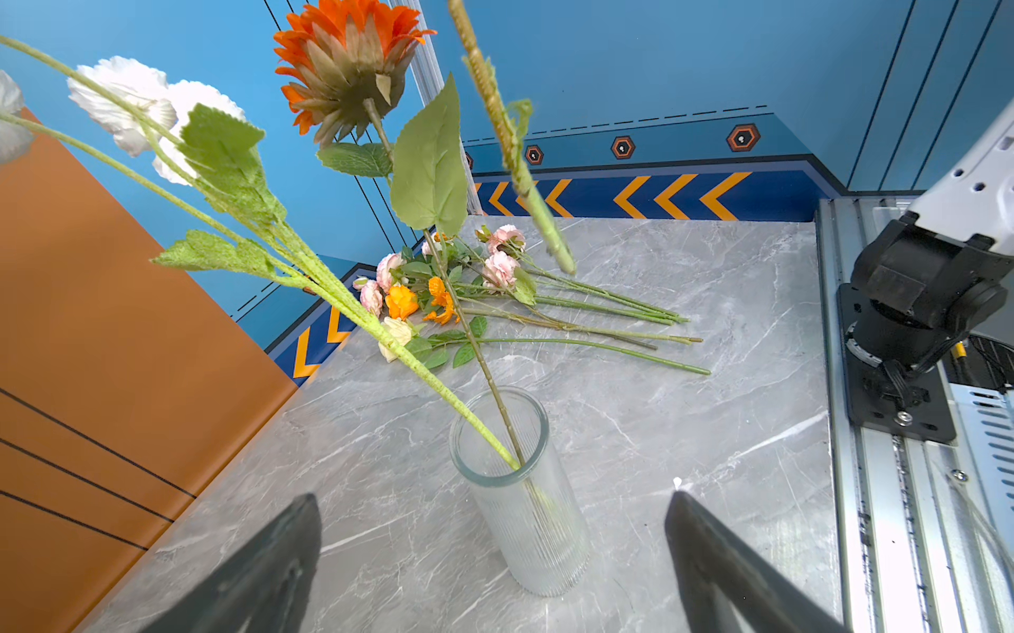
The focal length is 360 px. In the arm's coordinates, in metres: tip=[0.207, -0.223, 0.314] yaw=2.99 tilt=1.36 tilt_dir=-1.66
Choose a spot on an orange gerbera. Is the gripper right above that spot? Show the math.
Orange gerbera: at (347, 54)
Spot straight below the gripper: below the picture
Offset right in the picture ≈ -0.064 m
Offset up in the picture ≈ 0.221 m
Picture right, in the arm's axes = (cos(yaw), sin(yaw)) = (cos(2.99), sin(2.99)) = (-0.989, 0.151)
Picture up, in the arm's axes = (-sin(yaw), cos(yaw)) = (-0.151, -0.989)
Move = offset right · picture right + offset up · picture up = -0.064 · (-0.989, 0.151) + 0.221 · (-0.151, -0.989) = (0.030, -0.228) m
Target = tip + move = (0.207, -0.223) + (0.030, -0.228) = (0.237, -0.451) m
Distance to move = √(0.030² + (-0.228)²) = 0.230 m
Lined up (within 0.02 m)? 0.230 ≥ 0.02, so no
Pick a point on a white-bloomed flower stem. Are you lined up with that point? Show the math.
White-bloomed flower stem: at (125, 104)
Spot straight below the gripper: below the picture
Offset right in the picture ≈ -0.207 m
Offset up in the picture ≈ 0.210 m
Picture right, in the arm's axes = (cos(yaw), sin(yaw)) = (cos(2.99), sin(2.99)) = (-0.989, 0.151)
Picture up, in the arm's axes = (-sin(yaw), cos(yaw)) = (-0.151, -0.989)
Move = offset right · picture right + offset up · picture up = -0.207 · (-0.989, 0.151) + 0.210 · (-0.151, -0.989) = (0.173, -0.239) m
Target = tip + move = (0.207, -0.223) + (0.173, -0.239) = (0.380, -0.462) m
Distance to move = √(0.173² + (-0.239)²) = 0.295 m
Lined up (within 0.02 m)? 0.295 ≥ 0.02, so no
